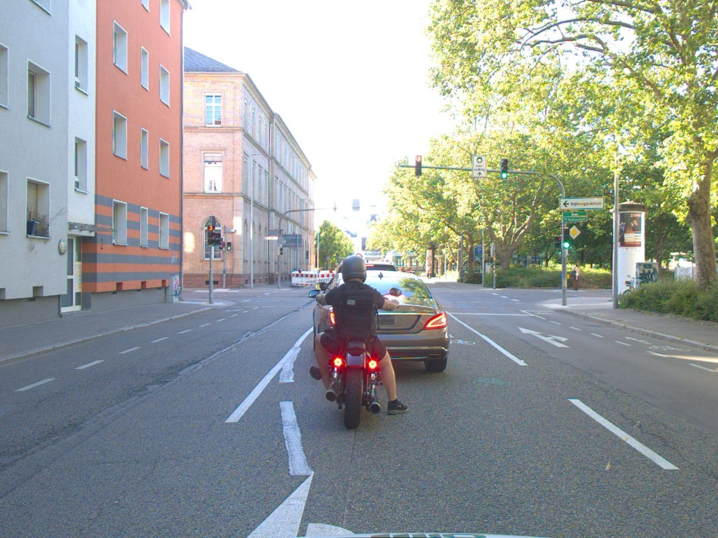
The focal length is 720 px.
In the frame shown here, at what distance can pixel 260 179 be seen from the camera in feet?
187

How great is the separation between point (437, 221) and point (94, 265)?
52.6 m

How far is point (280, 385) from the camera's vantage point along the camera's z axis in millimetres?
9552

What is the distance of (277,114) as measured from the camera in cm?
6043

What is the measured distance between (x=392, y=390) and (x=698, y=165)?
16744 mm

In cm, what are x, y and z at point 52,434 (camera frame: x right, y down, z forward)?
(-292, 150, 704)

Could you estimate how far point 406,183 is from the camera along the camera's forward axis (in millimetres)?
76241

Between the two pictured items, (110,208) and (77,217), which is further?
(110,208)

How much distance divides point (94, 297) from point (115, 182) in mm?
3699

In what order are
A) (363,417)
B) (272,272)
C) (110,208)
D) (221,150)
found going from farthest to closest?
(272,272) → (221,150) → (110,208) → (363,417)

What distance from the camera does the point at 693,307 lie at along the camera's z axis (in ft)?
65.9

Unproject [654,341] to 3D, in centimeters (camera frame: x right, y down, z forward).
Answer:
(664, 155, 1601)

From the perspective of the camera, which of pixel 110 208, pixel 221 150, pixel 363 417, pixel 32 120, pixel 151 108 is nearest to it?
pixel 363 417

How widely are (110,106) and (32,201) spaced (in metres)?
5.65

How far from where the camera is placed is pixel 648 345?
48.9 feet

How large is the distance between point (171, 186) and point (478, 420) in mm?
24768

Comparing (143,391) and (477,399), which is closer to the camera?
(477,399)

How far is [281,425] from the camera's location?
263 inches

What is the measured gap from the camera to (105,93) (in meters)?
22.7

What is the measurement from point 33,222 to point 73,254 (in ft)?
12.0

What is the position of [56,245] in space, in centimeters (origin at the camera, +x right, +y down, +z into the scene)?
(-793, -59, 1935)

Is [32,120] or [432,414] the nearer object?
[432,414]

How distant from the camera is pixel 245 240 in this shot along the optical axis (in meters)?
51.0
